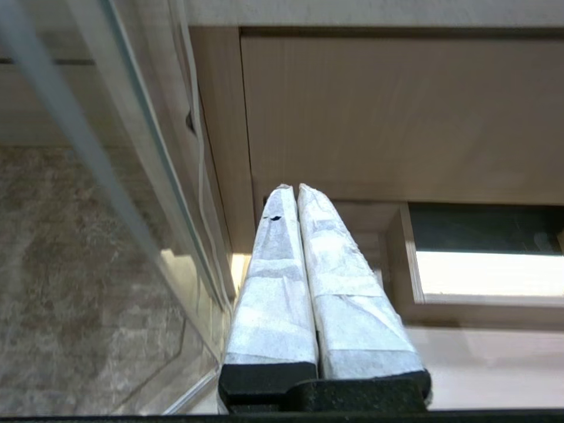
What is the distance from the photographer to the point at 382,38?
418 mm

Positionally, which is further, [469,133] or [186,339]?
[186,339]

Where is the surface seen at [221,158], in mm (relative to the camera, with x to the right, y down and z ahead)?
(-95, -81, 592)

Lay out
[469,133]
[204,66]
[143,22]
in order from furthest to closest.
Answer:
1. [469,133]
2. [204,66]
3. [143,22]

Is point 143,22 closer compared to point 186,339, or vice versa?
point 143,22

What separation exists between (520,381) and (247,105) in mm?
692

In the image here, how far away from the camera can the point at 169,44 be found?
377 millimetres

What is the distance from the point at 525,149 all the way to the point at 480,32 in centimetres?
24.5

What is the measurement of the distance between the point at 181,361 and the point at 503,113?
801mm

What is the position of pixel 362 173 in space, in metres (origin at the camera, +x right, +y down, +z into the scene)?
(0.130, -0.061, 0.627)

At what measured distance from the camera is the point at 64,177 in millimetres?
1120

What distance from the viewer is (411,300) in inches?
26.47

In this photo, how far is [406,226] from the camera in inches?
28.06

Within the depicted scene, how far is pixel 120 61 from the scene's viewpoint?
32.7 cm

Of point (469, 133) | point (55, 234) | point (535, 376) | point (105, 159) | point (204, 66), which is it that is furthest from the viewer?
point (55, 234)

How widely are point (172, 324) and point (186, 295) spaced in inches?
17.08

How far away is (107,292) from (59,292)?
12.2 centimetres

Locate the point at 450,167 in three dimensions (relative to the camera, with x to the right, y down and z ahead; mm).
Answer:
(264, -69, 615)

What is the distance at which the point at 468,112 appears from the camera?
0.514 meters

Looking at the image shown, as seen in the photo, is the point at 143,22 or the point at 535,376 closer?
the point at 143,22

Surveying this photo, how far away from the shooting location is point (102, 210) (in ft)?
3.521

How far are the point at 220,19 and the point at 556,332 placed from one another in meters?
0.822

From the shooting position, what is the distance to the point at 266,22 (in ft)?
1.251
